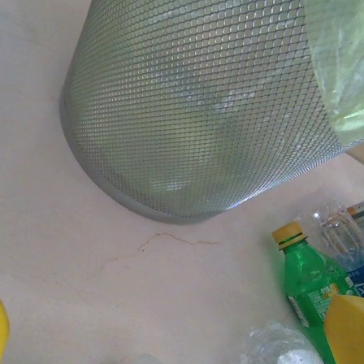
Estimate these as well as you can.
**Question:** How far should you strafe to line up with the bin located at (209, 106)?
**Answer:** 0.024 metres right

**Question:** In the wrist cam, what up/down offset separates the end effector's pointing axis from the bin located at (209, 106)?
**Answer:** 0.040 metres up

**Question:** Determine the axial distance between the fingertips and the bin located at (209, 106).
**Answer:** 0.105 metres

